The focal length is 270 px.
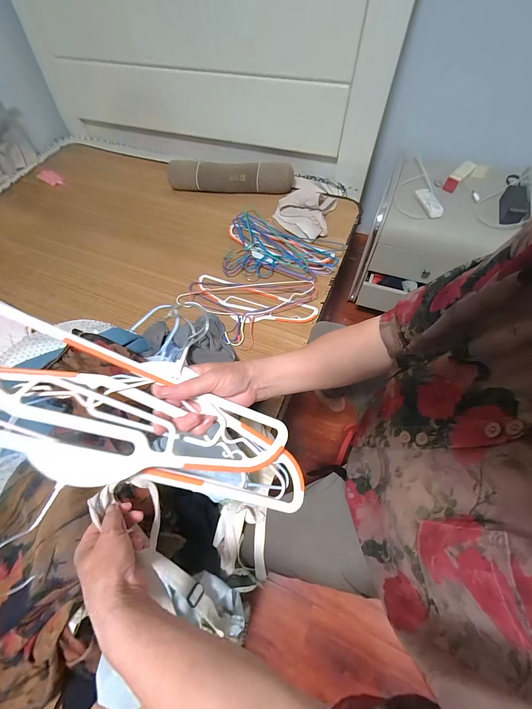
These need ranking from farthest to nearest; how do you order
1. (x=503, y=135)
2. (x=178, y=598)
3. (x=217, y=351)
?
(x=503, y=135) > (x=217, y=351) > (x=178, y=598)

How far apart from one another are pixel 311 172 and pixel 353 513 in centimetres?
120.5

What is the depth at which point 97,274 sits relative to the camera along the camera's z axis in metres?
0.910

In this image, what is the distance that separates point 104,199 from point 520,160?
1.831 metres

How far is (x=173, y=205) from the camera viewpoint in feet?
3.482

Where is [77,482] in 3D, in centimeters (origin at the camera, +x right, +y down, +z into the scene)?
(-17.9, 12.2, 25.3)

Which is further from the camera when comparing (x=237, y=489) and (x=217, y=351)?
(x=217, y=351)

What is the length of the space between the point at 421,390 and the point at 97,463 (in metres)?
0.342

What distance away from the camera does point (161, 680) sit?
213 mm

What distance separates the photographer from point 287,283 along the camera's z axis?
806mm

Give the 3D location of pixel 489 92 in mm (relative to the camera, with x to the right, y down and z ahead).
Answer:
(851, -997, 1009)

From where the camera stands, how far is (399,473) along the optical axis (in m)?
0.277

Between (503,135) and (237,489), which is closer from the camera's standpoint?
(237,489)

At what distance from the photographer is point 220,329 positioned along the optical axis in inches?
29.48

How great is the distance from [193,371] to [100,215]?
1.122 metres

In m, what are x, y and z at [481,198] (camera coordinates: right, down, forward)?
(0.737, -0.535, 0.908)

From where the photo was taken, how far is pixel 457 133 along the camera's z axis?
1.069 meters

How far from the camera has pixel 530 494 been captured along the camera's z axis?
181 millimetres

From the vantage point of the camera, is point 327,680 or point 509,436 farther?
point 327,680

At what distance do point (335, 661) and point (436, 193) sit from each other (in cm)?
146.7

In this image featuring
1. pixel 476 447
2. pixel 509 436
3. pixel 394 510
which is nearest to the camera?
pixel 509 436

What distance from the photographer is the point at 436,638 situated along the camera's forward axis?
20.0cm

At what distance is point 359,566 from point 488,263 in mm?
455
